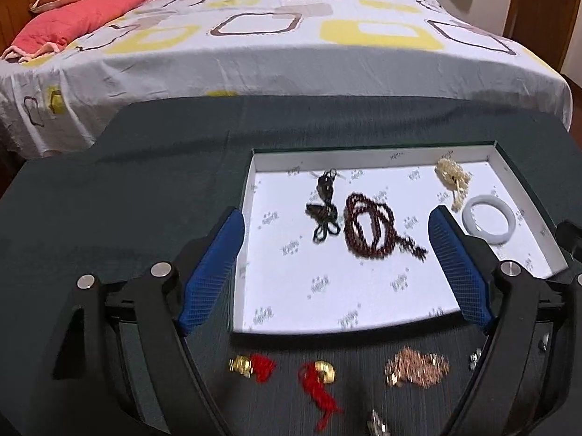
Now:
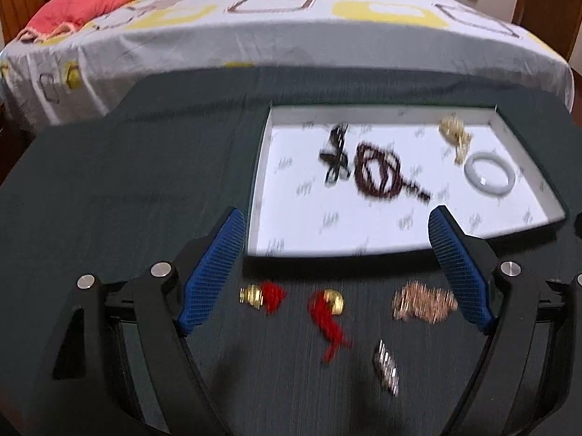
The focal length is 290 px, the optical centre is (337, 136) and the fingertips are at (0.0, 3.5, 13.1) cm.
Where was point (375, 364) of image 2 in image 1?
[368, 430]
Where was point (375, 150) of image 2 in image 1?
[366, 201]
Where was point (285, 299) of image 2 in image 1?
[275, 370]
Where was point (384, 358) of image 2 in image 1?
[377, 424]
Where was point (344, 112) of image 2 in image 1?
[332, 157]
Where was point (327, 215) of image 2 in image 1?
[316, 278]
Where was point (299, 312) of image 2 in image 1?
[290, 383]
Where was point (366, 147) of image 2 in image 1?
[356, 198]
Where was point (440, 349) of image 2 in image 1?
[434, 412]
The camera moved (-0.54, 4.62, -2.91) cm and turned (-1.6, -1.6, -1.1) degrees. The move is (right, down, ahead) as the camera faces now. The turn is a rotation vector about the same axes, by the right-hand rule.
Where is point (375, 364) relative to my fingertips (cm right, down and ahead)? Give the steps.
In image 1: (368, 430)
Lens distortion: too large to triangulate
Estimated depth ≈ 16.4 cm
Right of the camera ≈ 2.8 cm
Down from the camera ≈ 16.9 cm
From the fingertips = (right, down, depth) - fingertips = (2.8, 16.9, 16.4) - (0.0, 3.5, 13.1) = (2.8, 13.4, 3.3) cm
Between the fingers? no
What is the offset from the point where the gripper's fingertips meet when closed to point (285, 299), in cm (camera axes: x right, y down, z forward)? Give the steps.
In image 1: (275, 370)
Lens distortion: too large to triangulate
Estimated depth ≈ 20.5 cm
Right of the camera ≈ -4.3 cm
Down from the camera ≈ 13.2 cm
From the fingertips = (right, down, depth) - fingertips = (-4.3, 13.2, 20.5) - (0.0, 3.5, 13.1) = (-4.3, 9.7, 7.4) cm
Between the fingers? no
